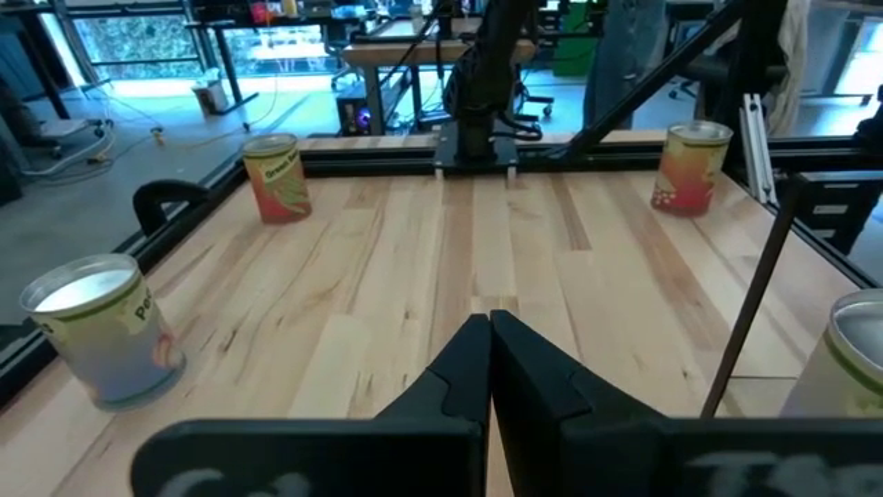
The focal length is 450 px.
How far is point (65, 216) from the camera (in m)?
2.419
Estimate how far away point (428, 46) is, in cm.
180.1
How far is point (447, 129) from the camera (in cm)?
76.4
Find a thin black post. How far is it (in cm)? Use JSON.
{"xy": [782, 221], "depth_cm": 21.6}
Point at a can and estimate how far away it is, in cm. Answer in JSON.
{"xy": [90, 304], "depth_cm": 28.8}
